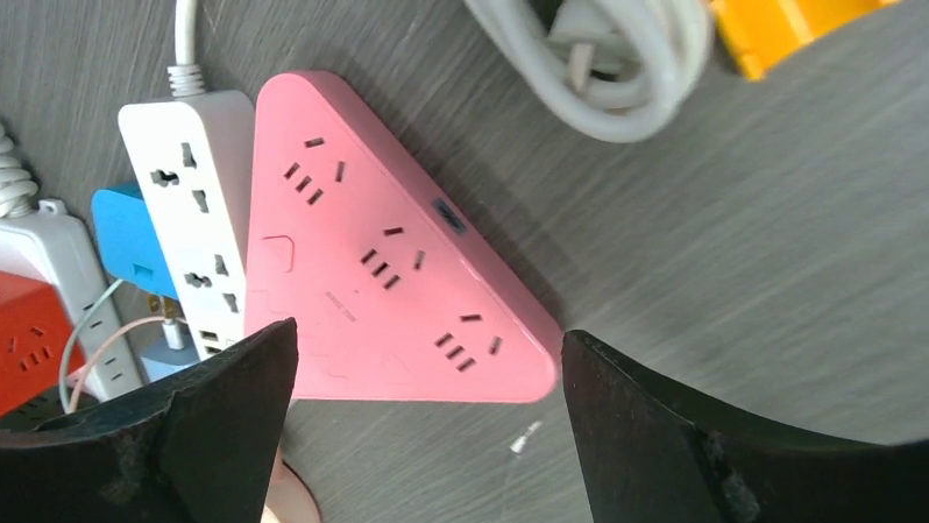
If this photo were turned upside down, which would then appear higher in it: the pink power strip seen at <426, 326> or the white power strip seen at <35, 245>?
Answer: the pink power strip
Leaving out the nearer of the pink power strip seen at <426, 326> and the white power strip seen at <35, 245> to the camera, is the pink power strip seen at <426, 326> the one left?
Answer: no
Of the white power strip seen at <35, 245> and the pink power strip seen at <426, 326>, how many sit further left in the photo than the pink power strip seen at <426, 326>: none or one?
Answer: one
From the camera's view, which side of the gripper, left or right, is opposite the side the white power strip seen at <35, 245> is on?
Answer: right
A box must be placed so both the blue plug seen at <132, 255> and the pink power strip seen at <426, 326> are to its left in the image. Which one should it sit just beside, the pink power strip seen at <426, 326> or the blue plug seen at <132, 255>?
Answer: the pink power strip
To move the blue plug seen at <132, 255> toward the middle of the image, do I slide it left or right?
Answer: right
